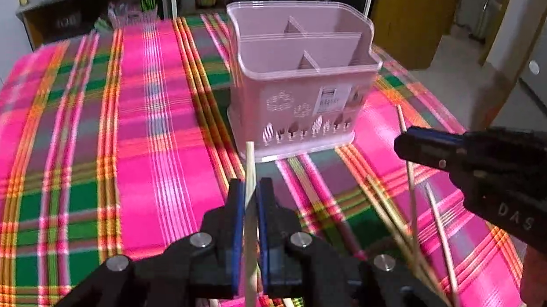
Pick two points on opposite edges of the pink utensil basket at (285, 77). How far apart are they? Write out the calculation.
Physical span: about 17.3 cm
Edge pixels: (304, 1), (305, 152)
Apparent span = sqrt((305 - 304)^2 + (152 - 1)^2) = 151 px
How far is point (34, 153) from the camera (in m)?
0.27
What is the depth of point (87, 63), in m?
0.42
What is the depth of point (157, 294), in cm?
5.6
